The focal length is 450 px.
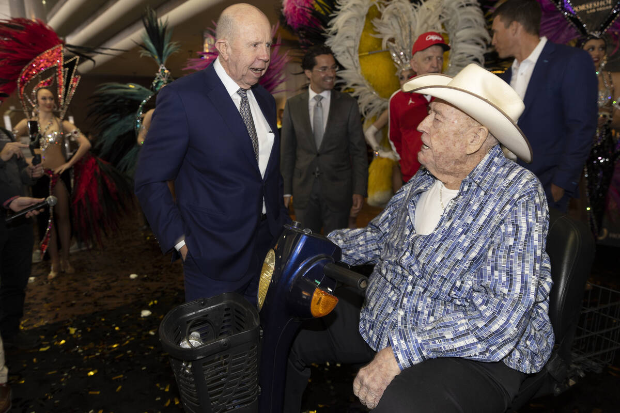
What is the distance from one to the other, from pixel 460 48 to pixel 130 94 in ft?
12.0

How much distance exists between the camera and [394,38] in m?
3.57

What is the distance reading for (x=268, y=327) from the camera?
50.2 inches

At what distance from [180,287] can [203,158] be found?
2.73 metres

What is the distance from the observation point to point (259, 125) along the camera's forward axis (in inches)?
78.0

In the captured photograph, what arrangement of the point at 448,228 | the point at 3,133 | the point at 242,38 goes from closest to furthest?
the point at 448,228, the point at 242,38, the point at 3,133

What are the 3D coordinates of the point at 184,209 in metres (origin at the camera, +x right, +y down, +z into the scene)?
(-0.50, 0.01, 1.82)

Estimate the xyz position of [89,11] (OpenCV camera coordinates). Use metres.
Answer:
(-4.08, -3.61, 8.36)

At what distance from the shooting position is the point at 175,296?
3.97 meters

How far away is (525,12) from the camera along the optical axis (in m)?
2.69

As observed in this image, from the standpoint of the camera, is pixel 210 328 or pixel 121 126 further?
pixel 121 126

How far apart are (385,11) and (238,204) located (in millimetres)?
2402

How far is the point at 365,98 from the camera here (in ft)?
12.3

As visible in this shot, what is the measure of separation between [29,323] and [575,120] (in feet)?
13.3

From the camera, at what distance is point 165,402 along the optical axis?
8.28 feet

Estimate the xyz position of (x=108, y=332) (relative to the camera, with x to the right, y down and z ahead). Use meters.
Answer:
(-1.50, 0.94, 3.37)

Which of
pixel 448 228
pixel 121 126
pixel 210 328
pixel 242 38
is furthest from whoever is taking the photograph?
pixel 121 126

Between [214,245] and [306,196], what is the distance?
1.92 metres

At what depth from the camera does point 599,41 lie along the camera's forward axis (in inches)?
157

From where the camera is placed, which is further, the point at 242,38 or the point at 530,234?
the point at 242,38

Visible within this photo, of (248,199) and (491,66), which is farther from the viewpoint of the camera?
(491,66)

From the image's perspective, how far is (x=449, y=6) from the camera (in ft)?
10.9

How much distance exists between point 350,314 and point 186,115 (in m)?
0.98
